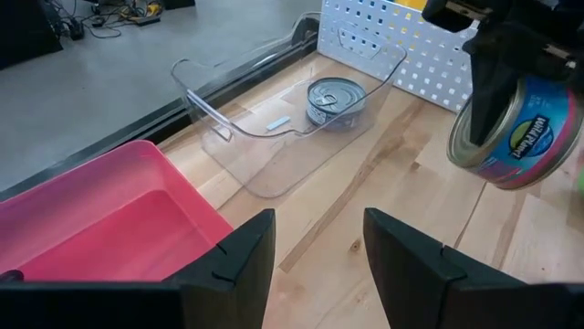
If I'm looking into the lens and want the round tin can @ 335,92 moved next to the tuna can @ 530,143, do I move it to my left or right?
left
Which way, rightward or leftward in the camera's view, must the tuna can @ 530,143 be slid to knock into the round tin can @ 335,92?
leftward
If the round tin can @ 335,92 were put where the tuna can @ 530,143 is and the tuna can @ 530,143 where the round tin can @ 335,92 is, would the tuna can @ 530,143 be moving toward the camera?
no
